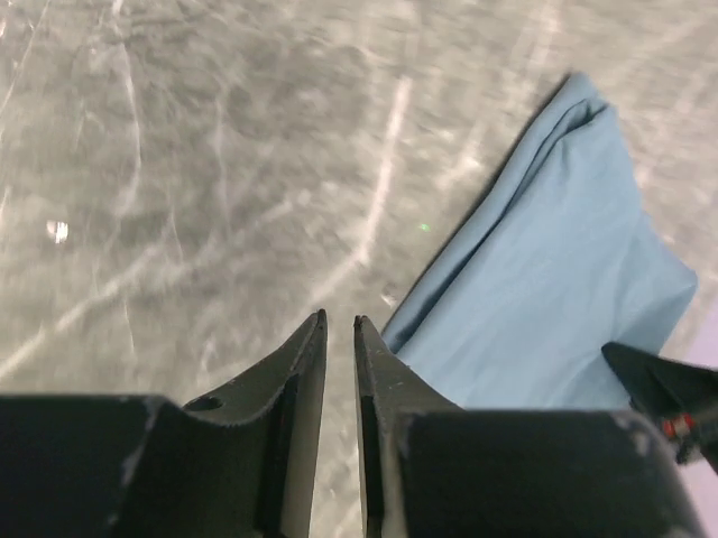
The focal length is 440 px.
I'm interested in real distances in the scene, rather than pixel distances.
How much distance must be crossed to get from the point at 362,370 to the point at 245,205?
0.13 m

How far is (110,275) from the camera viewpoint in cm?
18.6

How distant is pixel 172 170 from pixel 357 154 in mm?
91

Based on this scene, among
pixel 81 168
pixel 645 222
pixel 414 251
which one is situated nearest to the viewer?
pixel 81 168

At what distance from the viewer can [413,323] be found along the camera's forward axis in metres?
0.30

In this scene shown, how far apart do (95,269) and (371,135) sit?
143 mm

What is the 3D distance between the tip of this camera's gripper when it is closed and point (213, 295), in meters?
0.09

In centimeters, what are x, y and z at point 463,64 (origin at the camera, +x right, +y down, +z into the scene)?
(5.9, -11.4, 24.0)

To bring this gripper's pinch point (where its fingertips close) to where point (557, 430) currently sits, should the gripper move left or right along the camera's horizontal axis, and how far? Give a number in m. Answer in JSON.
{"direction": "right", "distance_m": 0.021}

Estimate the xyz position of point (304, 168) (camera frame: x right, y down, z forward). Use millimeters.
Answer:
(-26, -50, 214)

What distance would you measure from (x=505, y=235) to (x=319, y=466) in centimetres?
20.8

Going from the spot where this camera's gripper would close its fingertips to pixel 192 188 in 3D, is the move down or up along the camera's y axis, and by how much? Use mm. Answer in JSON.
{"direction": "up", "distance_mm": 54}

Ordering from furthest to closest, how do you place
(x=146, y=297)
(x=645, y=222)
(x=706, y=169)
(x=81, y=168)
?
(x=706, y=169) → (x=645, y=222) → (x=146, y=297) → (x=81, y=168)

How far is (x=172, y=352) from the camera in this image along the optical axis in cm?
21.5

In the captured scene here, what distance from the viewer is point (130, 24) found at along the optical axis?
0.515 ft

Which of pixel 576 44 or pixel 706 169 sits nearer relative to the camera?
pixel 576 44

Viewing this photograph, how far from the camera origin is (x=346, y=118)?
0.22 meters

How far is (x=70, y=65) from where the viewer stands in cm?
15.3

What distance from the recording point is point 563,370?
0.40 metres

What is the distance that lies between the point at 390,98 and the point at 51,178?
15.5 cm

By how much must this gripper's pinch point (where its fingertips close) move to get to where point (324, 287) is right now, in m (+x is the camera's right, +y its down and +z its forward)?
(-0.012, -0.009, 0.099)

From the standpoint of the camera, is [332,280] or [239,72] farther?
[332,280]

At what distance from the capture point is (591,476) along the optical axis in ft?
0.10

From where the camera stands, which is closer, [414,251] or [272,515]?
[272,515]

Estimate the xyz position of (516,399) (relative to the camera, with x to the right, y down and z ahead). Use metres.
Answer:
(0.139, 0.112, 0.382)

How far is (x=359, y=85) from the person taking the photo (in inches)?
8.37

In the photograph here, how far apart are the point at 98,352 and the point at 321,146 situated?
0.460 feet
